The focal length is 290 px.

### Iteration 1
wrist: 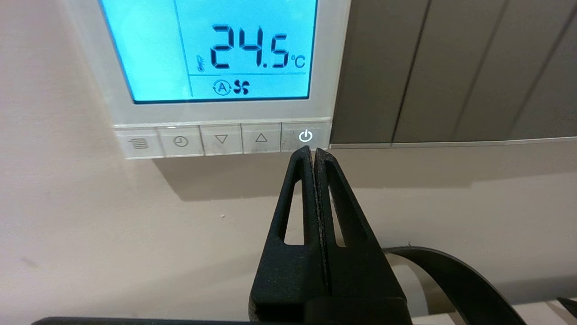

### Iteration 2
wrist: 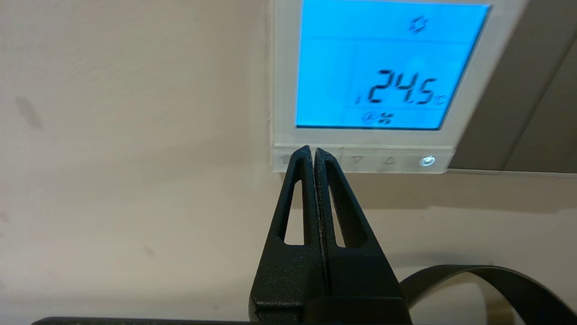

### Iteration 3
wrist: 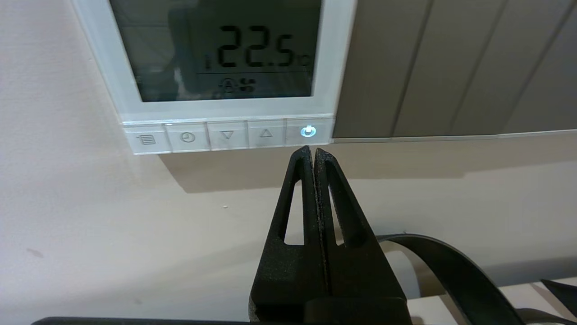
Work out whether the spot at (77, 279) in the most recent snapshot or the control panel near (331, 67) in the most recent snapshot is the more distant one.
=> the spot at (77, 279) in the most recent snapshot
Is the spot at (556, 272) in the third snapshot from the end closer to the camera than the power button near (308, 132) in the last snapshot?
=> no
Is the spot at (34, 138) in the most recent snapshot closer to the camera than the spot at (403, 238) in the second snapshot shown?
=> yes
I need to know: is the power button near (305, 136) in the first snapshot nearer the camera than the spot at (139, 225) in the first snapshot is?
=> yes
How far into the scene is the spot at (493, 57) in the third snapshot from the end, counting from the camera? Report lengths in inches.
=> 4.4 in
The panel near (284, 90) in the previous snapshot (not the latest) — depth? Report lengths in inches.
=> 4.5 in
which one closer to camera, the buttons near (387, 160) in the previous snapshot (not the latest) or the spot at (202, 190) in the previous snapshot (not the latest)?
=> the buttons near (387, 160) in the previous snapshot (not the latest)
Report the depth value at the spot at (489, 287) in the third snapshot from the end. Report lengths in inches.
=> 7.8 in
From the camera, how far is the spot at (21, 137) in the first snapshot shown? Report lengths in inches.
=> 4.9 in
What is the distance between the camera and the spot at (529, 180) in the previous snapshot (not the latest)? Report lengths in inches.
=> 6.7 in
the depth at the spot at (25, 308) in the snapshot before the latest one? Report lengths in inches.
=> 10.0 in
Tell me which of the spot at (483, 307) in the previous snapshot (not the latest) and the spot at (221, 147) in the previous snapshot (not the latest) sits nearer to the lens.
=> the spot at (221, 147) in the previous snapshot (not the latest)
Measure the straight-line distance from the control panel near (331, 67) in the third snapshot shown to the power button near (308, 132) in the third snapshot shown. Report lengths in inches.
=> 1.1 in
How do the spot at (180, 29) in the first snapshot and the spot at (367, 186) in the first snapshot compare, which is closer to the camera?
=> the spot at (180, 29) in the first snapshot
